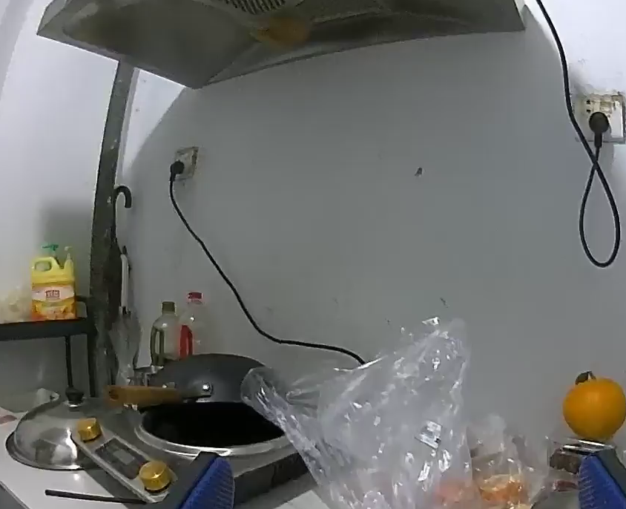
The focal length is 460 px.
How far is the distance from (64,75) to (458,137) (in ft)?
4.257

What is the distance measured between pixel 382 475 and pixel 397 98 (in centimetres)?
70.6

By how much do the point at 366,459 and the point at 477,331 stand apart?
34.4 cm

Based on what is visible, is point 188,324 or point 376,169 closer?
point 376,169

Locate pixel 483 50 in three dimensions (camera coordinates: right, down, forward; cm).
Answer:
(31.0, -41.1, 79.0)

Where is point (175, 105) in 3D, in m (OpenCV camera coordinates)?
(-0.430, -0.456, 1.304)

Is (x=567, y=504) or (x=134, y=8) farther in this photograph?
(x=134, y=8)

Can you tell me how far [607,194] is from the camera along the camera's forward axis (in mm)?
592

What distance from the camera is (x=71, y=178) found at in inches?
53.44

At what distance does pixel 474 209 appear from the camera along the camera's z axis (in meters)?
0.775

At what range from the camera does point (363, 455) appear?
520 mm

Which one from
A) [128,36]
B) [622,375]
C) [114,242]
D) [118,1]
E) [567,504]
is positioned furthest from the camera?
[114,242]

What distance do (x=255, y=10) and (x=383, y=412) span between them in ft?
2.575

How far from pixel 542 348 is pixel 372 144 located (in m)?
0.513

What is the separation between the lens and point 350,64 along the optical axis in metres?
0.959

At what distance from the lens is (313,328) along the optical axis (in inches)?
37.09

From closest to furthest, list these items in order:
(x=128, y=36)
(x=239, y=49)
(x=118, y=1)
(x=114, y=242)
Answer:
(x=118, y=1) → (x=128, y=36) → (x=239, y=49) → (x=114, y=242)

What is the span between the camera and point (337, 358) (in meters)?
0.899

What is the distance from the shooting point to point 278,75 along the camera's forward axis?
3.529 ft

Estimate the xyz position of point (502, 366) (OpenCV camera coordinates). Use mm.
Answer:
(323, 189, 717)

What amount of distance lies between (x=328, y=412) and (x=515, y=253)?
0.428m

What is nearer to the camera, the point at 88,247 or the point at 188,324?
the point at 188,324

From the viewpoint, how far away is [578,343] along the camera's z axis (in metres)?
0.647
